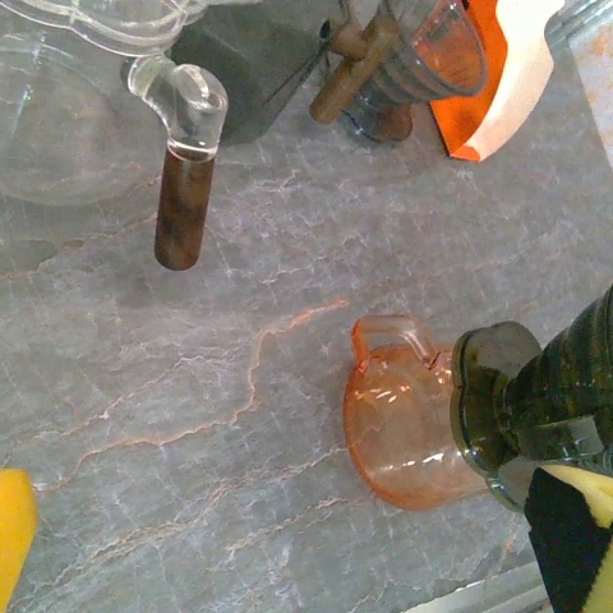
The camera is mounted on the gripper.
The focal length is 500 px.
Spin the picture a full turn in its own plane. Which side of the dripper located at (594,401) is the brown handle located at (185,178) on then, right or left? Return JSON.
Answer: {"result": "left"}
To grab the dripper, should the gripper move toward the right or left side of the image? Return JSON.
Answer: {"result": "right"}
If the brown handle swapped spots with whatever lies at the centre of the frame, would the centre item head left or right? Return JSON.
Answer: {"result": "left"}
